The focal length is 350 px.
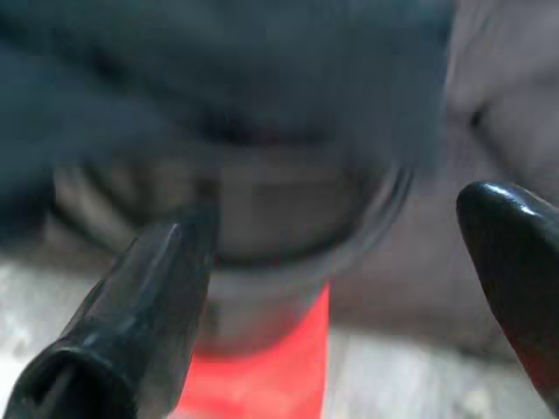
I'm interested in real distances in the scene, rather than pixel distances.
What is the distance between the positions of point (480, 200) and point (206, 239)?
7.0cm

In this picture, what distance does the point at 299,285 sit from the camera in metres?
0.22

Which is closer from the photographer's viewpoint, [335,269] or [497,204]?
[497,204]

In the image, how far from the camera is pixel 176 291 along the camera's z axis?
0.216 feet

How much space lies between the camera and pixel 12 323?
0.79m

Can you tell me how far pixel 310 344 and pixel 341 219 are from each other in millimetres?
238

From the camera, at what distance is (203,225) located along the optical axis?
0.278 ft

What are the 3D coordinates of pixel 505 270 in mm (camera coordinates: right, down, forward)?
(51, 15, 80)

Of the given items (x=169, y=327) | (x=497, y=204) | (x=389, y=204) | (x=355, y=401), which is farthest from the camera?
(x=355, y=401)

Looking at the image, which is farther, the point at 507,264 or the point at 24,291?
the point at 24,291

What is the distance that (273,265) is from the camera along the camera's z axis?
0.20 m

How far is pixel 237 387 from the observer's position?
1.145ft

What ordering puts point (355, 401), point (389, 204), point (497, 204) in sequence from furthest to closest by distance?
point (355, 401), point (389, 204), point (497, 204)

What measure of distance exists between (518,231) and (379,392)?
85.1 cm

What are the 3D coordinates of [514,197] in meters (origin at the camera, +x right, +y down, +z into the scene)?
(0.054, -0.002, 0.081)

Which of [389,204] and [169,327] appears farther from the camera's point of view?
[389,204]

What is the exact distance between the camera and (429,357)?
2.873 feet

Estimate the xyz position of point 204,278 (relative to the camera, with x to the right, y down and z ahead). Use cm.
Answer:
(-1.8, 1.7, 8.4)

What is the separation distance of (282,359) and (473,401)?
2.270 ft

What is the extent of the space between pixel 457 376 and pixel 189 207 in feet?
3.21

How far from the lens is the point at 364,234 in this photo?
209 millimetres

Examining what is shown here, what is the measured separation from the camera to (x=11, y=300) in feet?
2.71

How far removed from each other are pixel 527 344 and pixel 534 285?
1.3 cm
